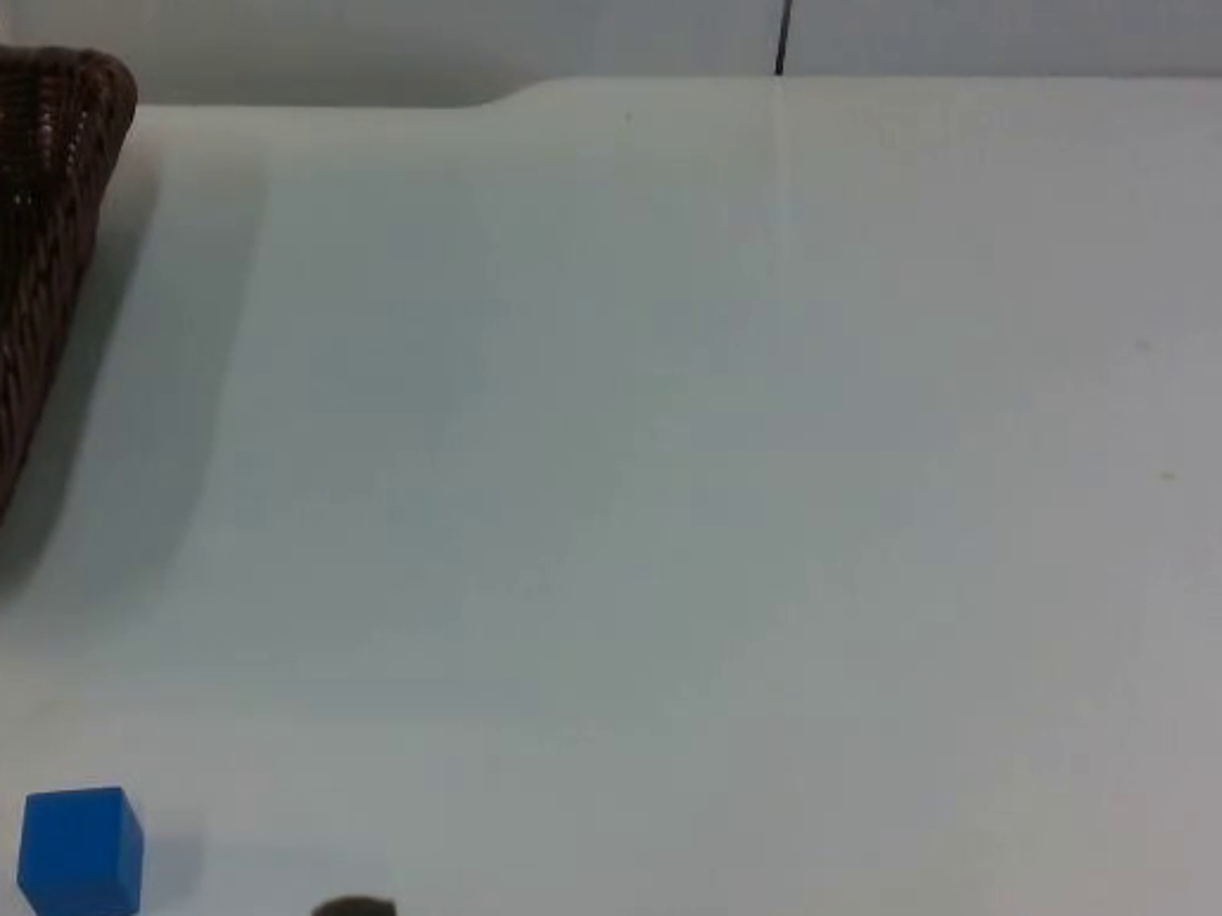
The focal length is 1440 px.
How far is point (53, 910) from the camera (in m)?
0.427
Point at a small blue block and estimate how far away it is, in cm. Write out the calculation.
Location: (84, 853)
Endpoints: (18, 862), (143, 850)
Size in pixels = √((143 - 18)² + (862 - 850)²) = 126 px
Physical size ≈ 3.8 cm
Distance = focal length × physical size / size in pixels = 1440 × 3.8 / 126 = 43.4 cm
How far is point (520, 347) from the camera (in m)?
0.597
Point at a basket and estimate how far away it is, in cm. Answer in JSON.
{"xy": [34, 307], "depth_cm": 53.5}
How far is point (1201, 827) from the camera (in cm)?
43.9
